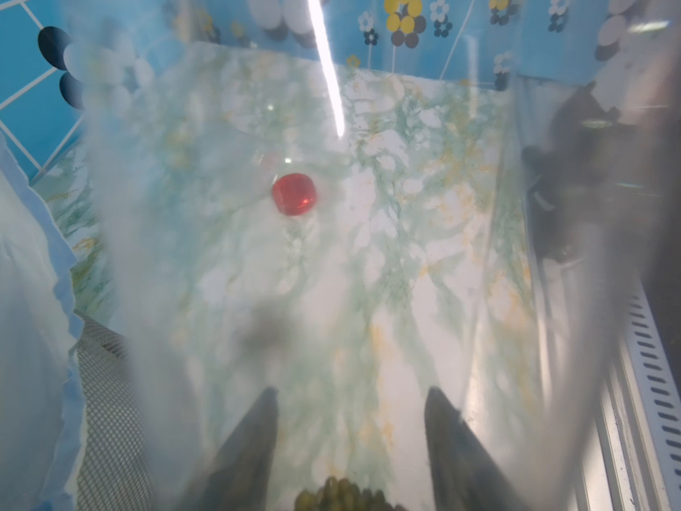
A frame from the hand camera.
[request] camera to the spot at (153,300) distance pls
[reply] 34.5 cm
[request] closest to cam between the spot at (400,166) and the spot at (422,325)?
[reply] the spot at (422,325)
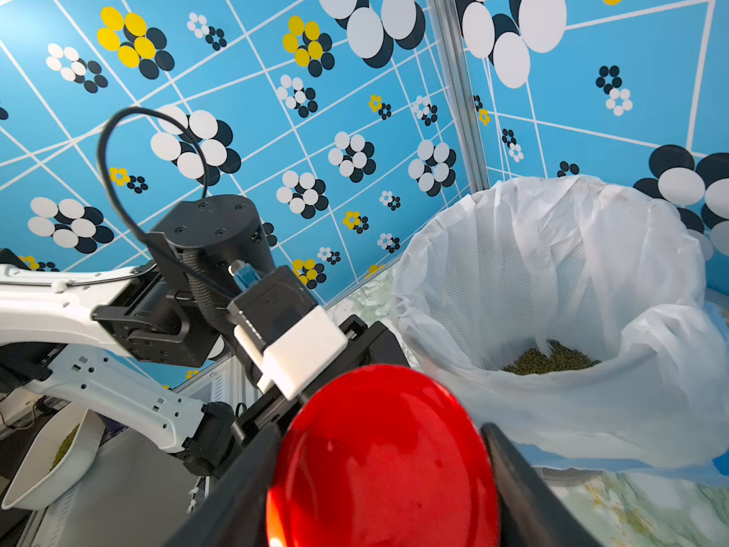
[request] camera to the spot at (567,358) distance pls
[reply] 43.3 cm
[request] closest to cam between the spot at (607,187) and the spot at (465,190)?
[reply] the spot at (607,187)
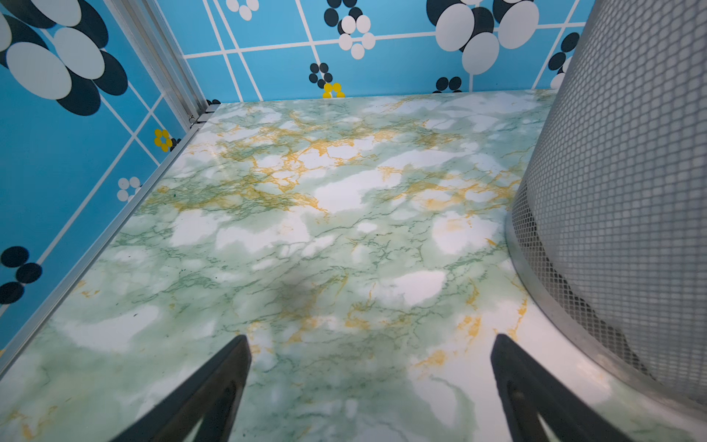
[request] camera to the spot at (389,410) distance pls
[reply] 14.3 cm
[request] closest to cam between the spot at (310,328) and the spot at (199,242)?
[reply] the spot at (310,328)
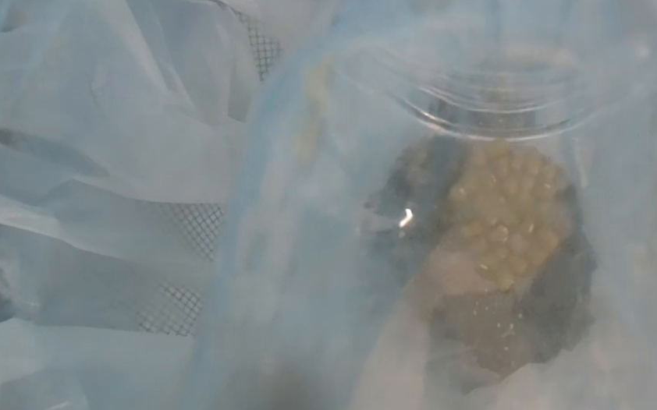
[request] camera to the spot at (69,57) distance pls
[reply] 17.4 cm
